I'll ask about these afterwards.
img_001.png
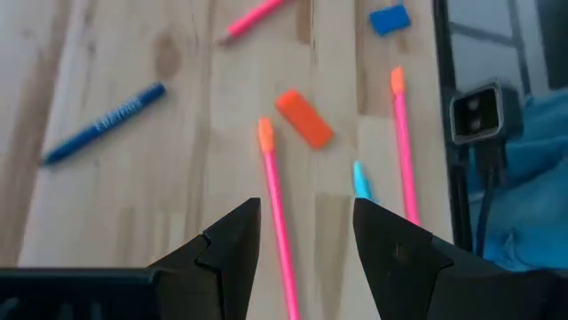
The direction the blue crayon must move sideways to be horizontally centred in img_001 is right.
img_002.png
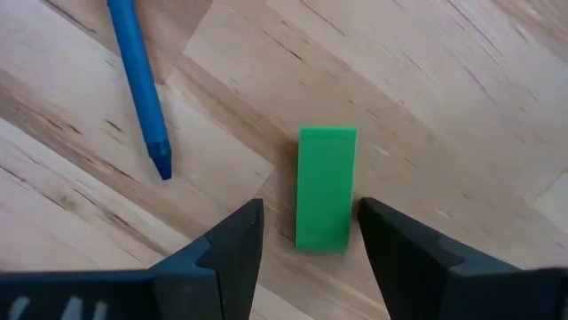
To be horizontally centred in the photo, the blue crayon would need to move right.
